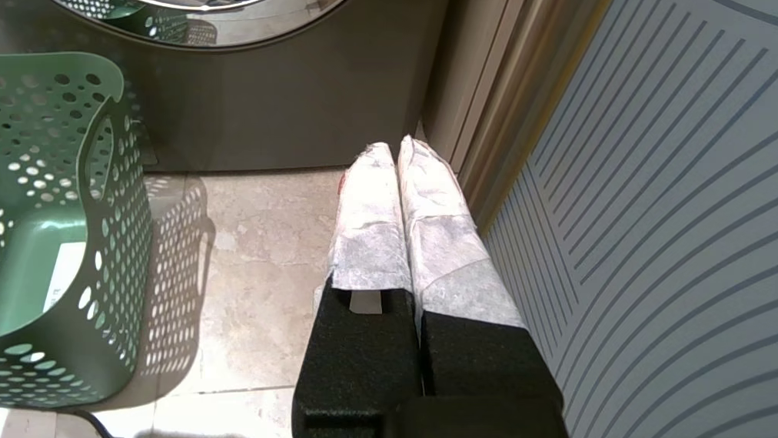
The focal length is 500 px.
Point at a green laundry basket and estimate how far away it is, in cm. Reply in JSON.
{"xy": [5, 219], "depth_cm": 76.9}
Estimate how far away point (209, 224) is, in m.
0.862
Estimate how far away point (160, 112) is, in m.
0.749
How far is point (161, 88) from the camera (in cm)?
71.4
